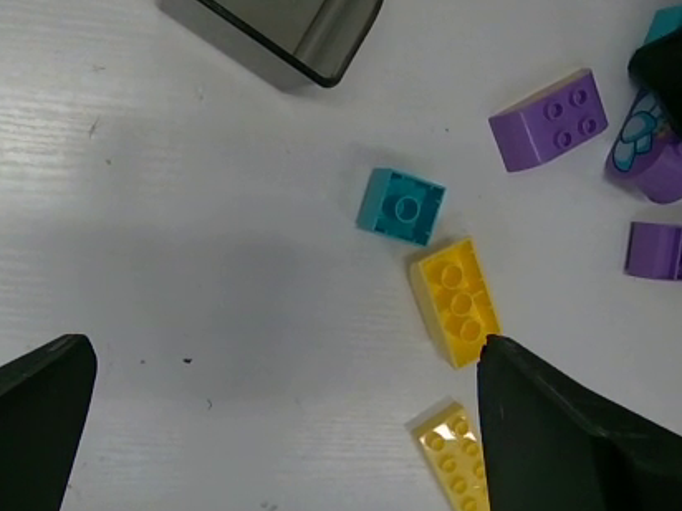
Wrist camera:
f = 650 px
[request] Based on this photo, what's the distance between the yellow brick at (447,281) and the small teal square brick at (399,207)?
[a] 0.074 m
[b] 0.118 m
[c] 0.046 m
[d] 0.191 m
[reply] [c] 0.046 m
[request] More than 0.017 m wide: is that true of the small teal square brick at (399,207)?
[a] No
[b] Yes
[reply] [b] Yes
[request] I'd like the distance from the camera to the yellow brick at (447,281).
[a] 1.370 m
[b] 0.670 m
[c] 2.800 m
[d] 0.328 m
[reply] [d] 0.328 m
